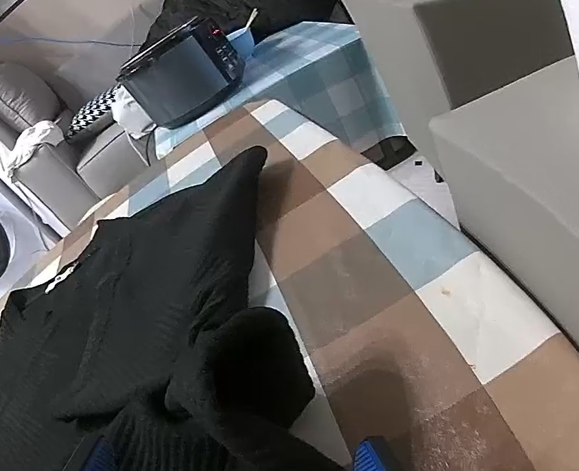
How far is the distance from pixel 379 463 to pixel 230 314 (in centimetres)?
17.0

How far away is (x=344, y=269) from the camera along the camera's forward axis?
25.9cm

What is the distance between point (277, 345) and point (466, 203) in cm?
14.3

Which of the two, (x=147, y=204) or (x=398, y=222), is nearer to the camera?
(x=398, y=222)

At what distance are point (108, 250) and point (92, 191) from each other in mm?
1440

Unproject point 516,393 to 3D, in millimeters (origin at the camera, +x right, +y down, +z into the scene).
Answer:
(101, 61, 153)

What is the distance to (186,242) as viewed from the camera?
32.7cm

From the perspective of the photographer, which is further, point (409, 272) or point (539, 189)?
point (409, 272)

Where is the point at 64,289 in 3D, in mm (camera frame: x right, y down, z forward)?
(-258, 53, 432)

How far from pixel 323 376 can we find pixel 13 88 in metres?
2.189

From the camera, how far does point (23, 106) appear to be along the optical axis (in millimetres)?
1736

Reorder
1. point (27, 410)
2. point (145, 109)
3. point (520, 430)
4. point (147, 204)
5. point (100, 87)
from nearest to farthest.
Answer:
point (520, 430) → point (27, 410) → point (147, 204) → point (145, 109) → point (100, 87)

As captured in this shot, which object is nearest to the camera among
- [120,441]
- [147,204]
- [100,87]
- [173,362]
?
[120,441]

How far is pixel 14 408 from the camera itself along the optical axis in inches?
12.16

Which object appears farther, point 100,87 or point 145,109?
point 100,87

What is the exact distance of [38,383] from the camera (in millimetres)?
314

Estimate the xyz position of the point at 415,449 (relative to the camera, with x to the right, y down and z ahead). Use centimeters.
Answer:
(5.7, 8.7, 15.7)

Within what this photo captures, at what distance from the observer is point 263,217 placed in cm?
34.6

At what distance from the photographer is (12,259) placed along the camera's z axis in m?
1.910

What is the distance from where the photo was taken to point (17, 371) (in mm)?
357

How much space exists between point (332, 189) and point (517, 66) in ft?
1.297

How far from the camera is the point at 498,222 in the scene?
20.4cm
